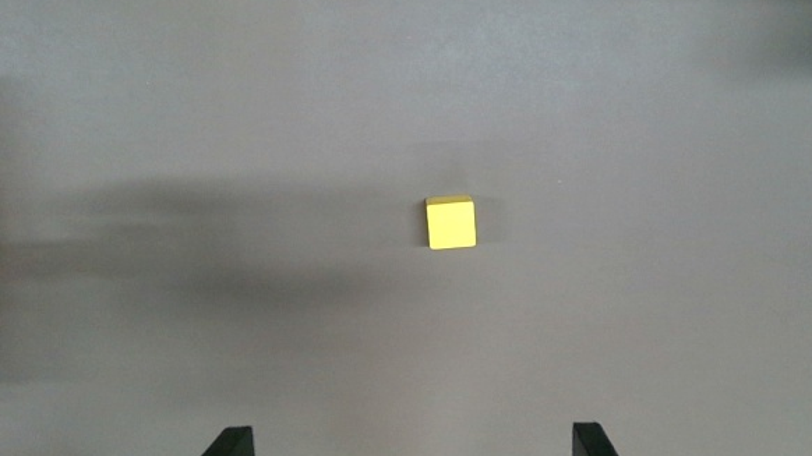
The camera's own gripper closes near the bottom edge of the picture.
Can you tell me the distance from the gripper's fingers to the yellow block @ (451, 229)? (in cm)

41.7 cm

